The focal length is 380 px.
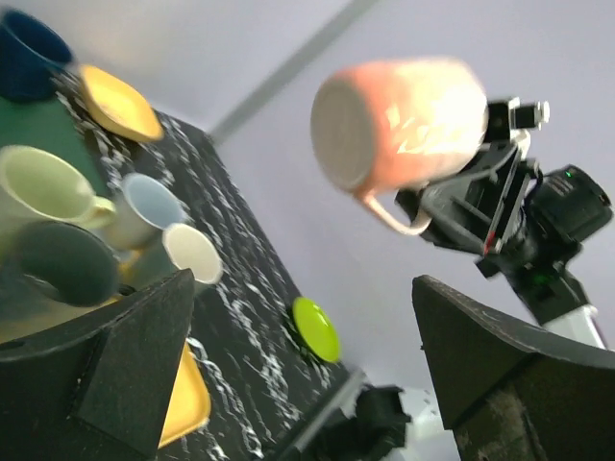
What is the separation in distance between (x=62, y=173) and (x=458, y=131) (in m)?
0.381

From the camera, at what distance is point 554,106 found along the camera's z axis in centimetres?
73.4

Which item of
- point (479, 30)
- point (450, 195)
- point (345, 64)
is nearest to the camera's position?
point (450, 195)

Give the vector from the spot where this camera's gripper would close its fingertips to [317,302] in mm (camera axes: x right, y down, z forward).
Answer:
(23, 149, 778)

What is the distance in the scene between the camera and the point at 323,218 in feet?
3.042

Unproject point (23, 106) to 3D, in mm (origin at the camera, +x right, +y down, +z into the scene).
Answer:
(-394, -177, 512)

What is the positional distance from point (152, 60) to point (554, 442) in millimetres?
862

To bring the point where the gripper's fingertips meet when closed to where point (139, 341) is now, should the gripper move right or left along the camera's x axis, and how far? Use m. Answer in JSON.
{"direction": "left", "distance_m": 0.043}

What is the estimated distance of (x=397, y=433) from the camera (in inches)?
20.62

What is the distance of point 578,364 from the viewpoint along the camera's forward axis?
0.207ft

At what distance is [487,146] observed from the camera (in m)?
0.353

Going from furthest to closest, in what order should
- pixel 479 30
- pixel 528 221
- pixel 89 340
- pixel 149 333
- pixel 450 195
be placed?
pixel 479 30 > pixel 528 221 > pixel 450 195 > pixel 149 333 > pixel 89 340

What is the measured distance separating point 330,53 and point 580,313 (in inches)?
31.22

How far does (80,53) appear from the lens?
0.652 metres

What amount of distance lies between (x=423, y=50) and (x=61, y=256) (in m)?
0.820

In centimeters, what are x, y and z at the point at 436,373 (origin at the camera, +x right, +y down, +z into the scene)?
(4.2, 4.6, 12.2)

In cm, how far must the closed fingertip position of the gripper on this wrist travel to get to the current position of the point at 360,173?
11.5

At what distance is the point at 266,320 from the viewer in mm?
695

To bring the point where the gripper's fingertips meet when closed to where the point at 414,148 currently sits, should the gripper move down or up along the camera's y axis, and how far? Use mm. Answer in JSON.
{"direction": "up", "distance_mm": 71}

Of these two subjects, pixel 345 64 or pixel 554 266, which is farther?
pixel 345 64

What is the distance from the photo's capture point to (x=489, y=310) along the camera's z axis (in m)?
0.104

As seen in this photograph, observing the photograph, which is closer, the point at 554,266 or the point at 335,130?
the point at 335,130

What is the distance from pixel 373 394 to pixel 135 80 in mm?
747

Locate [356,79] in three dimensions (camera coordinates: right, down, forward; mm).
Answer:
(29, -96, 232)

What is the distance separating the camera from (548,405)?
6.8cm

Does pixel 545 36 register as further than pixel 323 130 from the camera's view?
Yes

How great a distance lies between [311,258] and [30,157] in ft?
2.143
